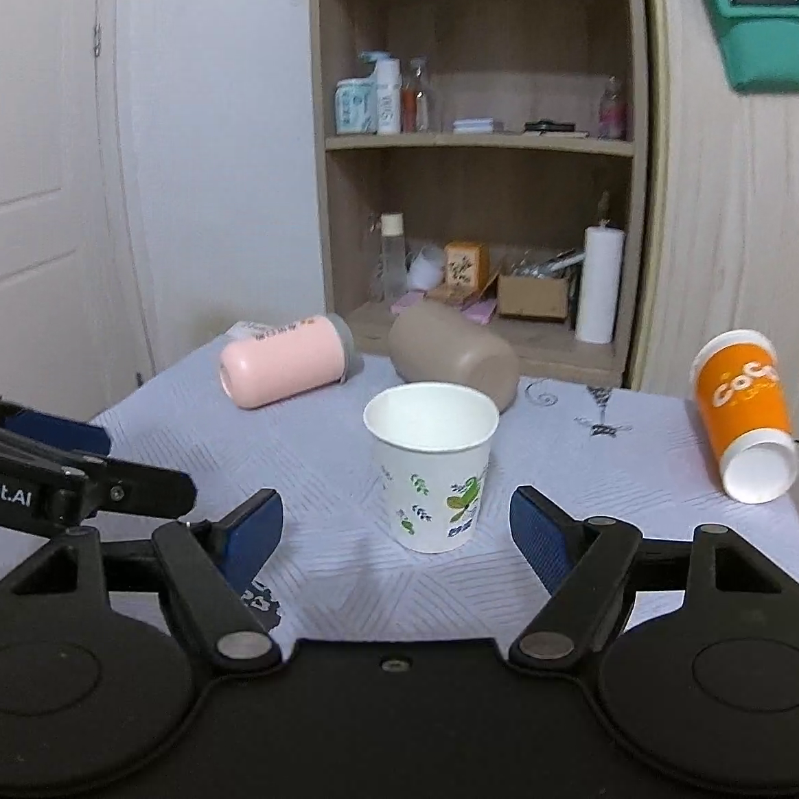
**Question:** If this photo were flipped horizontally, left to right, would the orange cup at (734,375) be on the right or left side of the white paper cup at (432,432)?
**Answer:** left

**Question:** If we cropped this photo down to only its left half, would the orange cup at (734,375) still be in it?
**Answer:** no

